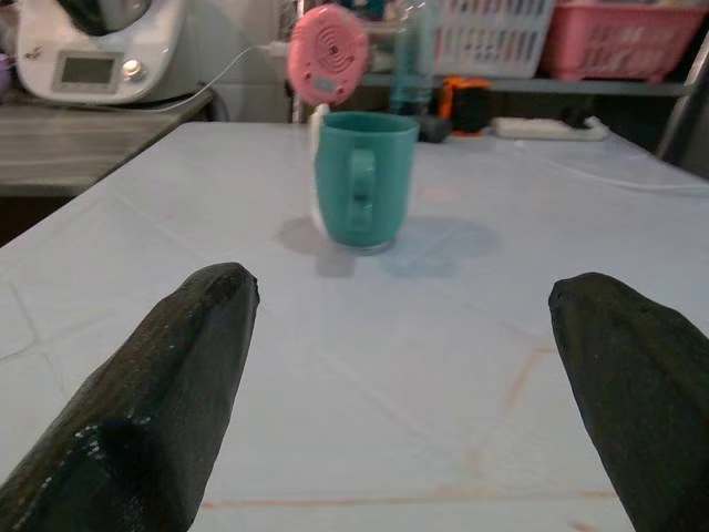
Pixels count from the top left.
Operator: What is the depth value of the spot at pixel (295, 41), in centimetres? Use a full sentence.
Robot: From the lens, the spot at pixel (295, 41) is about 69.3cm away.
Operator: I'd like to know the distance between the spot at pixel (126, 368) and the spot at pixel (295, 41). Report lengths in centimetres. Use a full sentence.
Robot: Measured in 3D, the distance from the spot at pixel (126, 368) to the spot at pixel (295, 41) is 72.4cm.
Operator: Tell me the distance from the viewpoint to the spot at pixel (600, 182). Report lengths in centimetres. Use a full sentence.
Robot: The distance from the camera to the spot at pixel (600, 182) is 55.4cm.
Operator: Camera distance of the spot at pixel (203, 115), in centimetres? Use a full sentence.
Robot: Seen from the camera, the spot at pixel (203, 115) lies at a depth of 102.8cm.
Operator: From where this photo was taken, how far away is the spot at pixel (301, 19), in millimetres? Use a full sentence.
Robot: The distance from the camera to the spot at pixel (301, 19) is 689mm.
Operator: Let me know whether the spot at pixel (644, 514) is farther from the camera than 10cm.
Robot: Nope
